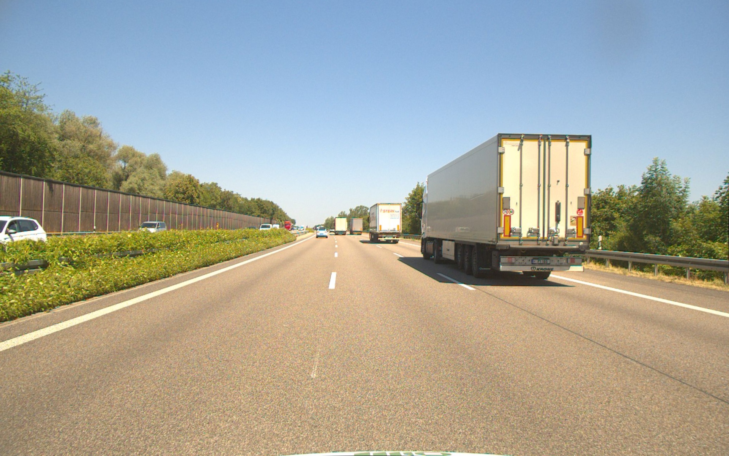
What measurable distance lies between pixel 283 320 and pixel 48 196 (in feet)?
178

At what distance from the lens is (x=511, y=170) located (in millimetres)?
15708

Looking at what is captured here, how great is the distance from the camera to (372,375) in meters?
6.45

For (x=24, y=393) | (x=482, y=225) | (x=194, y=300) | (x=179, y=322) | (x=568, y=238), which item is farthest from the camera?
(x=482, y=225)

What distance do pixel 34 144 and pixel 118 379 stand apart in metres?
57.3

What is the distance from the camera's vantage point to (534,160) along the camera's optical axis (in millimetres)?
15744

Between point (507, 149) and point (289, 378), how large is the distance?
11068 millimetres

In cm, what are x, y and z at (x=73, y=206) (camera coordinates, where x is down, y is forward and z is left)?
(-169, 6227, 3011)

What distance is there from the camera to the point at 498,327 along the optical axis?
973 cm

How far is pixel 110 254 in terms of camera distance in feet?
57.4

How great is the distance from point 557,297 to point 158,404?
10.8 metres

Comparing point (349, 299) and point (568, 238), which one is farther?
point (568, 238)

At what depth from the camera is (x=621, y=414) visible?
5256 millimetres

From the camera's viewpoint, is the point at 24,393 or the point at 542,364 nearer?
the point at 24,393

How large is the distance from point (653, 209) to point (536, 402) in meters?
24.1

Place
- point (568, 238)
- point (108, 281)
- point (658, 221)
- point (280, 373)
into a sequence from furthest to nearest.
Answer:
point (658, 221) → point (568, 238) → point (108, 281) → point (280, 373)

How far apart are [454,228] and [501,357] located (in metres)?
15.8

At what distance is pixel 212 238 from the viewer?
30321mm

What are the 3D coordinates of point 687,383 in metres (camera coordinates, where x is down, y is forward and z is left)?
(1.54, 6.23, -3.22)

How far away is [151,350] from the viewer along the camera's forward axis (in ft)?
25.3

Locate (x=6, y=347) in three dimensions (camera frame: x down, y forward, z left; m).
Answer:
(1.50, 7.82, 4.65)

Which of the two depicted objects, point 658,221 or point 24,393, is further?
point 658,221

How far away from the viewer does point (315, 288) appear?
51.9 ft
